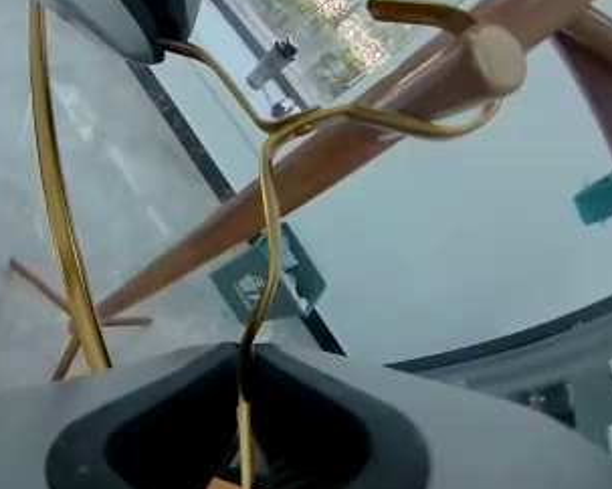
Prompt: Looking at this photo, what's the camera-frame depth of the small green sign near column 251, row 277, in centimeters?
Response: 92.4 cm, roughly.

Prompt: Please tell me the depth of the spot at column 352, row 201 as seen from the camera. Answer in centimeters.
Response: The depth is 97.5 cm.

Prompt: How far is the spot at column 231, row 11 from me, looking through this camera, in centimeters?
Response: Roughly 103.5 cm.

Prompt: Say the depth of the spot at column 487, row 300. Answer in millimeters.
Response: Its depth is about 961 mm.

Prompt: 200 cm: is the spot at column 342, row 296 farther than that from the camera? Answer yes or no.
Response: No

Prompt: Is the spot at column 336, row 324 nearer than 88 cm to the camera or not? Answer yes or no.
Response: No

